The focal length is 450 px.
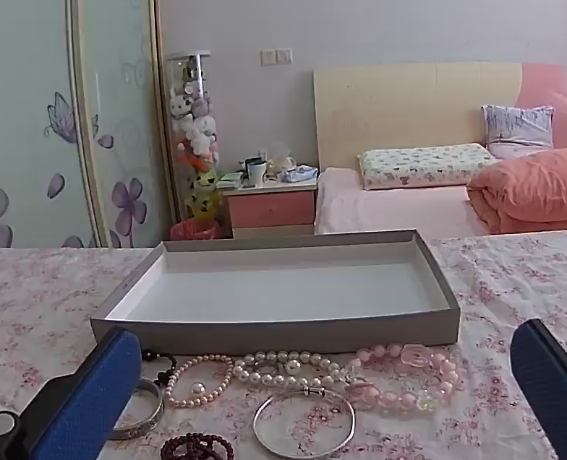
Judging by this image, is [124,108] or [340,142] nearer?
[124,108]

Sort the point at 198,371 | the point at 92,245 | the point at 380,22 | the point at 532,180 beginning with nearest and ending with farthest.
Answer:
the point at 198,371, the point at 532,180, the point at 92,245, the point at 380,22

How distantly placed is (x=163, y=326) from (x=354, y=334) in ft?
0.519

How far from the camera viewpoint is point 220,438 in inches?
10.49

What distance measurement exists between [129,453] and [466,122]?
2360 millimetres

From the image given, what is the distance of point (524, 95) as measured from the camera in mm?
2136

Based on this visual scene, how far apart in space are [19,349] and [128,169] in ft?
5.847

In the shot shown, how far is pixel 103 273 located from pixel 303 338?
34.1cm

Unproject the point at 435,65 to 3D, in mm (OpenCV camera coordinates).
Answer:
(805, -879, 2173)

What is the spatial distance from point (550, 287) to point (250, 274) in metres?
0.338

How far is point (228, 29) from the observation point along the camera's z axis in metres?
2.301

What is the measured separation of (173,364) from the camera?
34.8cm

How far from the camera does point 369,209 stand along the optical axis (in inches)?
67.59

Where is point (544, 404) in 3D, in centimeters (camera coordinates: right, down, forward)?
(5.6, 4.0, 8.0)

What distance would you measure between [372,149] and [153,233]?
125.4cm

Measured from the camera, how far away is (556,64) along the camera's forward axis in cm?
209.9

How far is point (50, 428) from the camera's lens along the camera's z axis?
6.9cm

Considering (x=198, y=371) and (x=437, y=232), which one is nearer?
(x=198, y=371)

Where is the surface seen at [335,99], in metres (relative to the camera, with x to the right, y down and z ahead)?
(0.273, -0.693, 2.289)

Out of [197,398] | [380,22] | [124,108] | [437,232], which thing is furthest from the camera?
[380,22]

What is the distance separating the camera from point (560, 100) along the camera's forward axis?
6.899 feet

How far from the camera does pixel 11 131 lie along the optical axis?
1.251 meters

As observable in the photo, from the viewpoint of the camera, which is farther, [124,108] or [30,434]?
[124,108]
